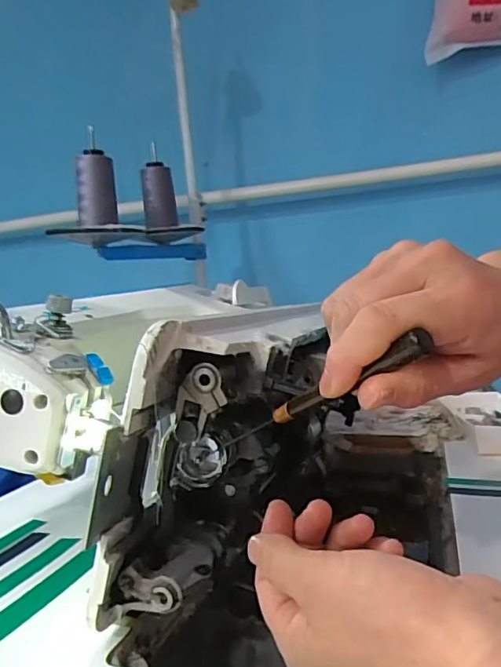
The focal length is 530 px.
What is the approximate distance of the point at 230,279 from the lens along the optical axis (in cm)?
112.8

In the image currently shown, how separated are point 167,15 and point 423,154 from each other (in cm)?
55.2

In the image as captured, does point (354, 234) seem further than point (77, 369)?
Yes

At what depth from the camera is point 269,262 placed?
43.78 inches

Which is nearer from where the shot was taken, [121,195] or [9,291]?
[121,195]

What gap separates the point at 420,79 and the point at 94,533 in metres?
0.919

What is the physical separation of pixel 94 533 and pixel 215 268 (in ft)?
2.853

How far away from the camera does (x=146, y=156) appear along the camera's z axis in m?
1.101

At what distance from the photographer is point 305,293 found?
115.3 centimetres

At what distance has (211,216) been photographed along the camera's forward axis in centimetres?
106.5

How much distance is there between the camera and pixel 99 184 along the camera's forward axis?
0.685m

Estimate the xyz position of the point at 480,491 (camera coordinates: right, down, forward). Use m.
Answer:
(0.214, 0.147, 0.494)

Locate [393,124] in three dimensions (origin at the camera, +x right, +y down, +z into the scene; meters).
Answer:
(0.269, -0.395, 1.005)

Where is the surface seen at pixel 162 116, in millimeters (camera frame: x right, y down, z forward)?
(-164, -408, 1000)

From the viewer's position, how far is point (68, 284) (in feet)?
4.249

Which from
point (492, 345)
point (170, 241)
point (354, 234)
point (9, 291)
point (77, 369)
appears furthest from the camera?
point (9, 291)

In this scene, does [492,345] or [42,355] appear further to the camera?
[42,355]

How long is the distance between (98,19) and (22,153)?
35.8cm

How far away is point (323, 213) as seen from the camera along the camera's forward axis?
1035 millimetres

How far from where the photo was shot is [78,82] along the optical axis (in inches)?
38.55

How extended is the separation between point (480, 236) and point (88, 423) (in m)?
0.922

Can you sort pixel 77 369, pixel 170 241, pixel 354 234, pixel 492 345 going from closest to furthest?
1. pixel 492 345
2. pixel 77 369
3. pixel 170 241
4. pixel 354 234

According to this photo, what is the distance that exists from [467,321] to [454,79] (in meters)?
0.875
